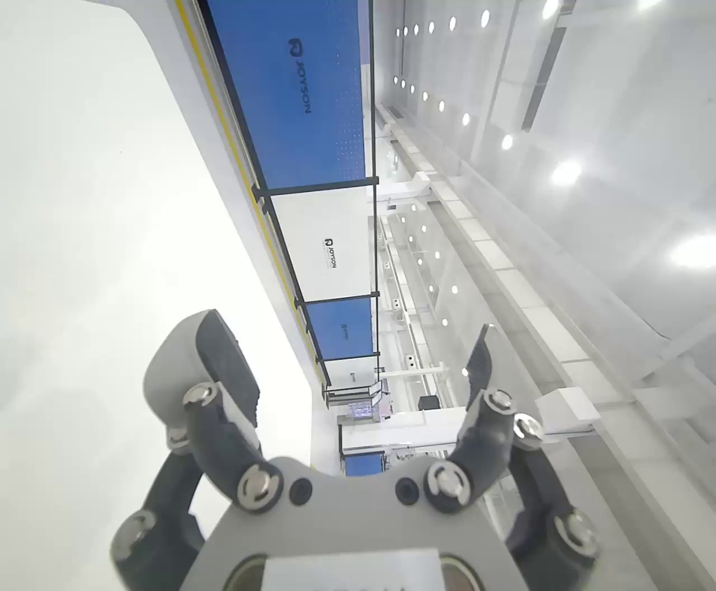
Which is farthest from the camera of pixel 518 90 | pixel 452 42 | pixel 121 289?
pixel 452 42

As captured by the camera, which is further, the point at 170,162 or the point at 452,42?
the point at 452,42

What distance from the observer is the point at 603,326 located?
3093 millimetres

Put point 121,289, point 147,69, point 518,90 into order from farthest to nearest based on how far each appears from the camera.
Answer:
1. point 518,90
2. point 147,69
3. point 121,289

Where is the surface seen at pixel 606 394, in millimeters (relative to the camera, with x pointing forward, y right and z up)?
(3001, 3065, -1011)

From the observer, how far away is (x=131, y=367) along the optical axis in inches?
9.24

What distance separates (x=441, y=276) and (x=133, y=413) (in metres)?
6.294

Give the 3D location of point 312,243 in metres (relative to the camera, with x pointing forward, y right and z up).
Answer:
(2.344, -0.388, 0.632)

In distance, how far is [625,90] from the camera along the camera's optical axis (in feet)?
7.984

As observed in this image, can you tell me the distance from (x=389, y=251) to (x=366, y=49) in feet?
18.866

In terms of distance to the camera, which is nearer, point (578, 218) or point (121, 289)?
point (121, 289)

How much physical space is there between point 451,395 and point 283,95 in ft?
19.408

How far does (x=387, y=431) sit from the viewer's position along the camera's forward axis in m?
4.586

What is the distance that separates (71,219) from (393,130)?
365.19 inches

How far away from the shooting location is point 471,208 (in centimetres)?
504.7

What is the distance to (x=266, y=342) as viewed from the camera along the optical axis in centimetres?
57.9

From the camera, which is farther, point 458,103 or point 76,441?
point 458,103

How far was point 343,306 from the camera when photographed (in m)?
2.866

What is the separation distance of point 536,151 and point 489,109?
1.446 metres

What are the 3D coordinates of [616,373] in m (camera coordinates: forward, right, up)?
(2.986, 3.176, -0.743)

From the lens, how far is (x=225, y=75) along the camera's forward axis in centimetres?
167.4

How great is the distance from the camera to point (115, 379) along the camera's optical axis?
217 mm

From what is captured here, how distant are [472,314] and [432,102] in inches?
207.45
